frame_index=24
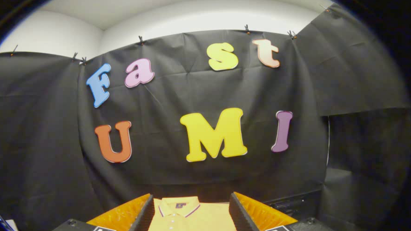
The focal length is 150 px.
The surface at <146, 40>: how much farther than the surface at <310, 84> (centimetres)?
13.4
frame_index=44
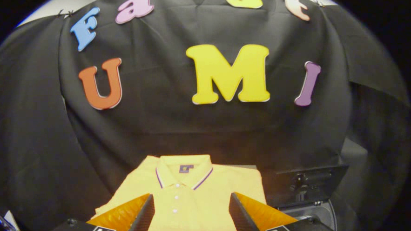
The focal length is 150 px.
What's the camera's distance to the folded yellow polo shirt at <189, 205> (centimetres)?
25.2
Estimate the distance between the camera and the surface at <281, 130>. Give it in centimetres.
68.7
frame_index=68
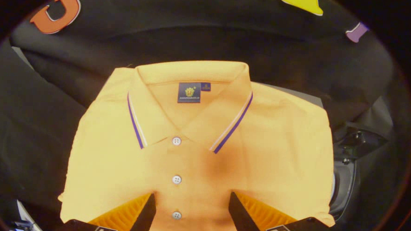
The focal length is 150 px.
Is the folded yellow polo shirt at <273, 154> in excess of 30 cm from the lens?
no
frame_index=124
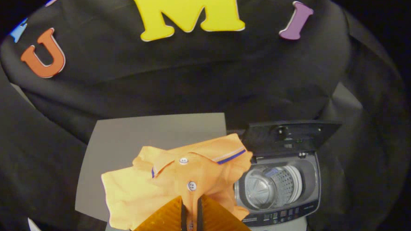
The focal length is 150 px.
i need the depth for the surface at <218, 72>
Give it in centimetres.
54.6
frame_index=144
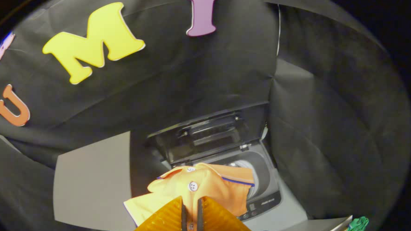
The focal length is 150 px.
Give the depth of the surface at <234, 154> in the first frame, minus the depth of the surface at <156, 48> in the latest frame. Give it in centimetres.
35.1
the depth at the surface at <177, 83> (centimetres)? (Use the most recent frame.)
57.6
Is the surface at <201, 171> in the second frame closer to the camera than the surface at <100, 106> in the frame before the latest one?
yes
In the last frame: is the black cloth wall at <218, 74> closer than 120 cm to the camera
yes
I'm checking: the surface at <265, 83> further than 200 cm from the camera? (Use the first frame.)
no
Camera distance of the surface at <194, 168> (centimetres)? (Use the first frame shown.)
79.5
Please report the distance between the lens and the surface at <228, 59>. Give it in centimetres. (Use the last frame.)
55.9
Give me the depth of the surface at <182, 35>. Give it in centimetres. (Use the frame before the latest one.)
39.4
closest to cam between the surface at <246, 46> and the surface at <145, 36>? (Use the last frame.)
surface at <145, 36>
